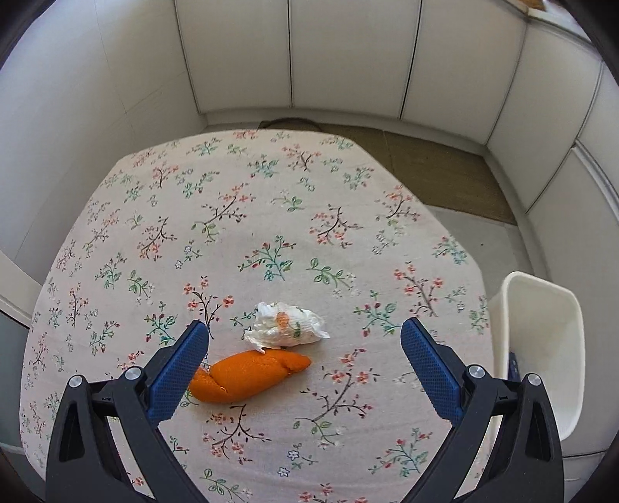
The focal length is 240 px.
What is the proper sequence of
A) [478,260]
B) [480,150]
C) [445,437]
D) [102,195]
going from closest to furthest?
[445,437], [102,195], [478,260], [480,150]

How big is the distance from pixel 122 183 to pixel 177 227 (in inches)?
7.59

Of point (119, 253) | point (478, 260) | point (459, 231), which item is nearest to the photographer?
point (119, 253)

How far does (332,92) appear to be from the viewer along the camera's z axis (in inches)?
27.77

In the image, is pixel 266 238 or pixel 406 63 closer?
pixel 266 238

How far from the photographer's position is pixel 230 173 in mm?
281

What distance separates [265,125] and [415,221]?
2.609 ft

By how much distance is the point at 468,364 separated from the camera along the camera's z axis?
6.56 inches

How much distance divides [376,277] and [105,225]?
0.36m

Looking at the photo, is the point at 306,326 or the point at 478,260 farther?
the point at 478,260

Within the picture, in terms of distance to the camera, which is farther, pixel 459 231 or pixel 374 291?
pixel 459 231

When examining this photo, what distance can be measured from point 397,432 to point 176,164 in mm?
410

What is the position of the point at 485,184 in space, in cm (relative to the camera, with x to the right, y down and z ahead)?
(67.4, -25.9, 70.5)

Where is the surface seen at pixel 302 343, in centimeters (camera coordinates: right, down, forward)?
(-0.5, 7.0, 17.5)

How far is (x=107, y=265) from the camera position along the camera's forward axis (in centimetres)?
21.7

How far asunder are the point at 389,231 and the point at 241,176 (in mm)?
187

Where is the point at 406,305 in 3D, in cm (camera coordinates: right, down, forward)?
(8.8, 4.9, 20.2)

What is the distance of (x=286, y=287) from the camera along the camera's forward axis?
0.21 meters

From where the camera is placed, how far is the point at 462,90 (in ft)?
1.88

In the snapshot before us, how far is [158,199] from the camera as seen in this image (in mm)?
262

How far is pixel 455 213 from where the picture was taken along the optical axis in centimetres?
62.0

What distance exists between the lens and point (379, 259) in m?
0.23

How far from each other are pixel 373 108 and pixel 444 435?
0.91 m
